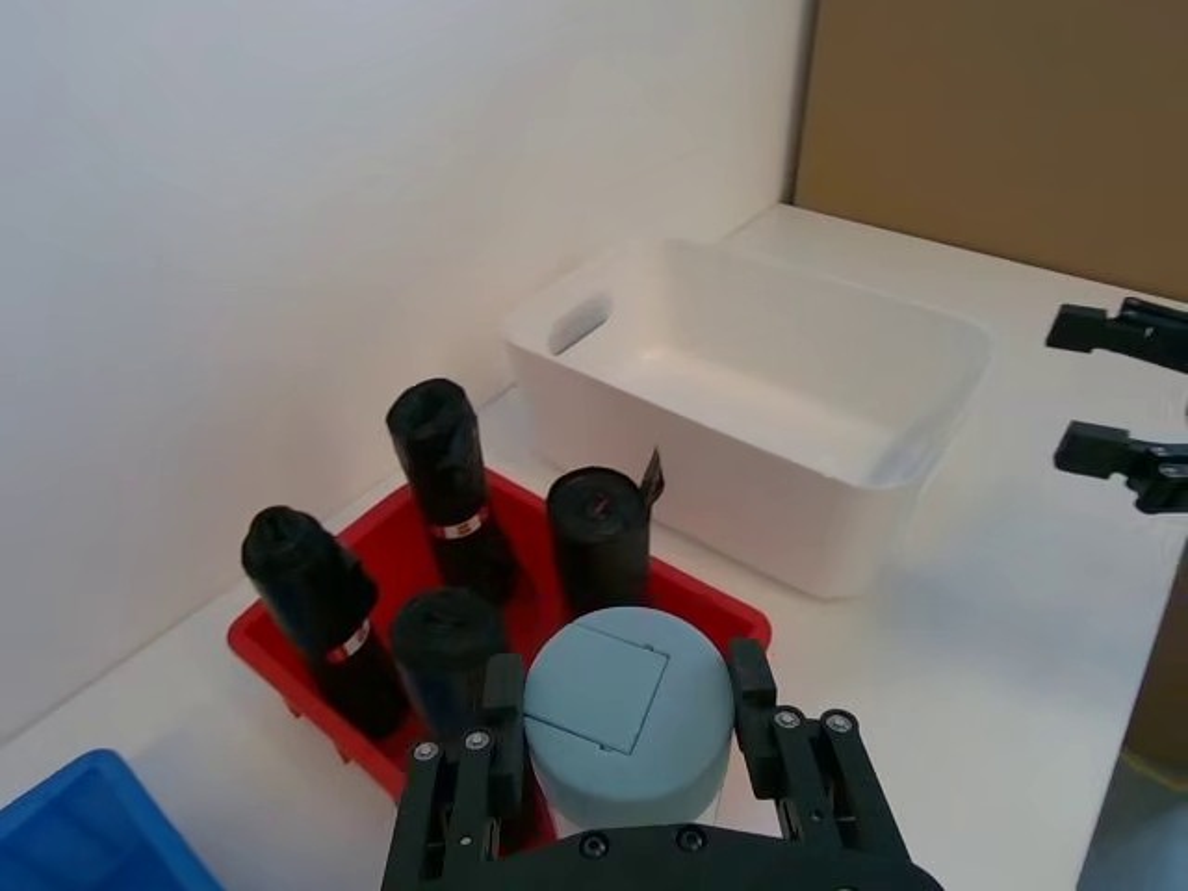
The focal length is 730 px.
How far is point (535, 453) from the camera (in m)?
0.580
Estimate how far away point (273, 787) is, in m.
0.395
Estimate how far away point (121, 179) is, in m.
0.354
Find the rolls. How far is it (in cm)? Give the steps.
Pixel: (437, 457)
Edge pixels: (419, 510), (487, 487)
Size in the image = sqrt((487 - 419)^2 + (510 - 487)^2) = 72 px
Real size: about 3.8 cm
Distance = focal length * real size / size in the image = 730 * 3.8 / 72 = 38.5 cm
